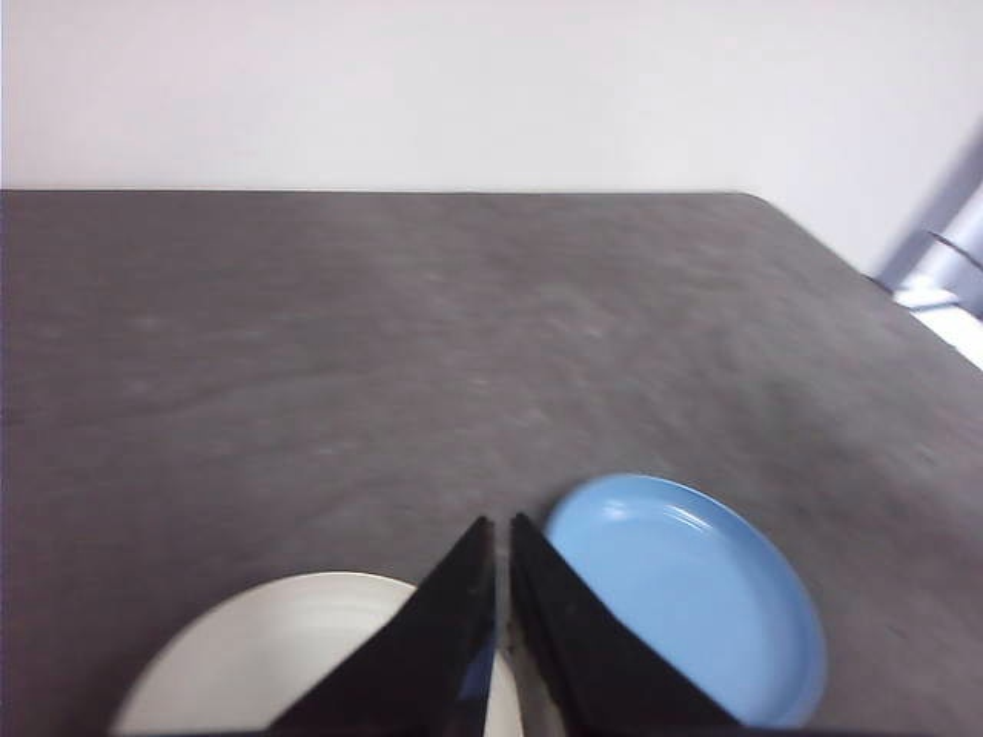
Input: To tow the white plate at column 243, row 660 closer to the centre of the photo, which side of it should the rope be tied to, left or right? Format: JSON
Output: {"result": "right"}
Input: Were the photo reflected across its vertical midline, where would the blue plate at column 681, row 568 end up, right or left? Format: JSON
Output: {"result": "left"}
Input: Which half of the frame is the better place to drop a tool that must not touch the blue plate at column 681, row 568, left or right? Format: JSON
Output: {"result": "left"}
